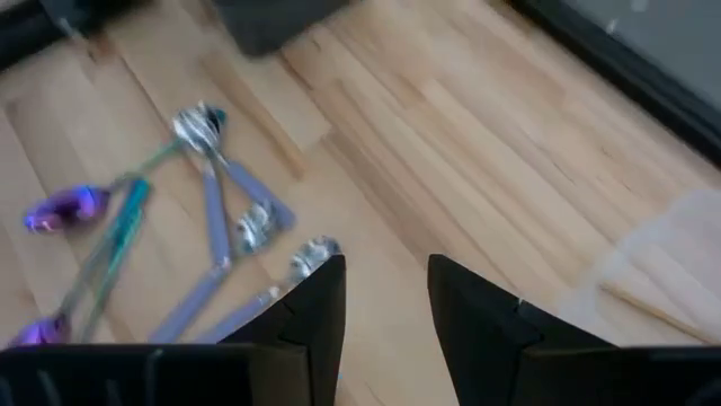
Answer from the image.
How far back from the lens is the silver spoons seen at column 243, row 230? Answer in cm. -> The photo places the silver spoons seen at column 243, row 230 at a depth of 33.4 centimeters.
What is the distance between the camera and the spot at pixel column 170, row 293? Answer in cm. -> The estimated depth of the spot at pixel column 170, row 293 from the camera is 32.6 centimeters.
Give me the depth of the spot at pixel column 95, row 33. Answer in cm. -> Relative to the camera, the spot at pixel column 95, row 33 sits at a depth of 43.6 centimeters.
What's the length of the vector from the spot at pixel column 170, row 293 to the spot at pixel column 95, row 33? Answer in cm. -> The spot at pixel column 170, row 293 and the spot at pixel column 95, row 33 are 34.0 centimeters apart.
